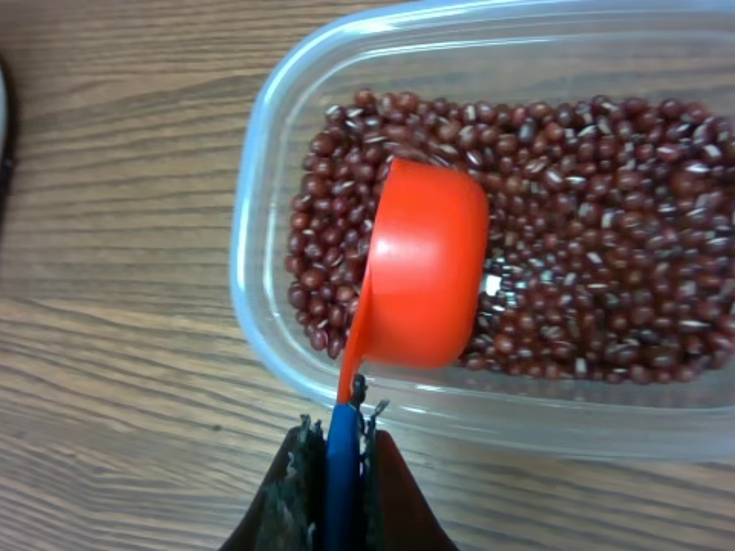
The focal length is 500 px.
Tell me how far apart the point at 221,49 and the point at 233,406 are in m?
0.17

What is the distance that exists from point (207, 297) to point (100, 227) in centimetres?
7.3

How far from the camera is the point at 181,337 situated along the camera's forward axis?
0.23 meters

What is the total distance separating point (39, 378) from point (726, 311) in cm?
28.7

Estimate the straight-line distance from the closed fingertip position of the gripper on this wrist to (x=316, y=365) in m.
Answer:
0.05

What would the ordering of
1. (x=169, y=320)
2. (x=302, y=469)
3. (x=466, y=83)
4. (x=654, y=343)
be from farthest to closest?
(x=169, y=320) > (x=466, y=83) > (x=654, y=343) > (x=302, y=469)

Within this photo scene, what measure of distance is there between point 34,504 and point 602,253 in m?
0.27

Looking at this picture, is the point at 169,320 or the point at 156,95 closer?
the point at 169,320

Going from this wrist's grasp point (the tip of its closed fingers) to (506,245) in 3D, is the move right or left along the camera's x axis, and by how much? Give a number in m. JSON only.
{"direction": "right", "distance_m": 0.049}

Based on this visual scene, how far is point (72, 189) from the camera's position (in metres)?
0.26

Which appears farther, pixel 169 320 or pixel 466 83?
pixel 169 320

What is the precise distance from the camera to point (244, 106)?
0.779 ft

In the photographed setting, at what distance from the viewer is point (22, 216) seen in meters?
0.26

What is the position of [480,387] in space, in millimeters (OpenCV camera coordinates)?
(43, 43, 192)

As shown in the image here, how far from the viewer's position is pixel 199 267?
230 millimetres

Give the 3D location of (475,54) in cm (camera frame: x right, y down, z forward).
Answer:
(4.3, -8.8, 19.7)

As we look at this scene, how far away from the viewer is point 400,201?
0.13m

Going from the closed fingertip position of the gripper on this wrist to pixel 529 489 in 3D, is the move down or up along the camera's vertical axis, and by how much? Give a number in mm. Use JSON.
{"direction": "down", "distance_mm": 44}

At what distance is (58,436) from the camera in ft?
0.77

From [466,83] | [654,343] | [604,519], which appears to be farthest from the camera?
[466,83]

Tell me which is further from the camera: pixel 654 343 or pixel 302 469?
pixel 654 343

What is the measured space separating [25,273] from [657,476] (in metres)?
0.30

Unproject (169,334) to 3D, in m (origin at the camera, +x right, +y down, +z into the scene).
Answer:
(-0.092, 0.027, 0.228)

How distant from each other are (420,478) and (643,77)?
17.1 cm

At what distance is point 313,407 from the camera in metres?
0.21

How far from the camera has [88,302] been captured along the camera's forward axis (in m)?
0.24

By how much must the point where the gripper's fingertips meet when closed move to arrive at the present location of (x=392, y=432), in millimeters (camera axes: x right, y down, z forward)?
(12, 28, 103)
